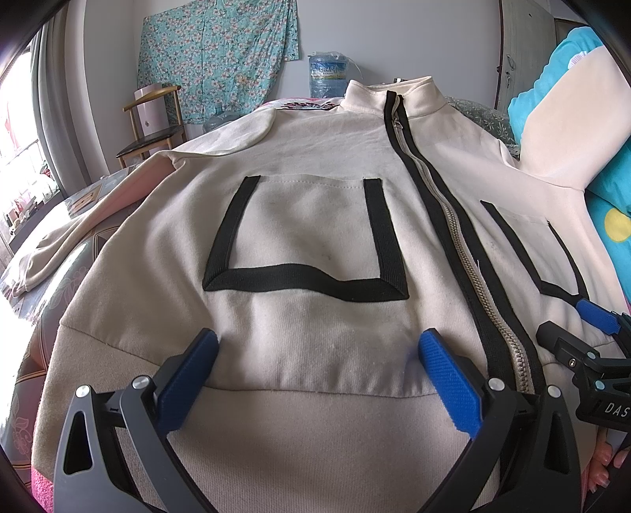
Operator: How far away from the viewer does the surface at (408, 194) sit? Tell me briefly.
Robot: The surface at (408, 194) has a depth from the camera of 18.3 cm.
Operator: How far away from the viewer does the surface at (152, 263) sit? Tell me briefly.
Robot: The surface at (152, 263) has a depth from the camera of 13.1 cm.
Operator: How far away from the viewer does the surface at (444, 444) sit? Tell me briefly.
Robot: The surface at (444, 444) has a depth from the camera of 7.4 cm.
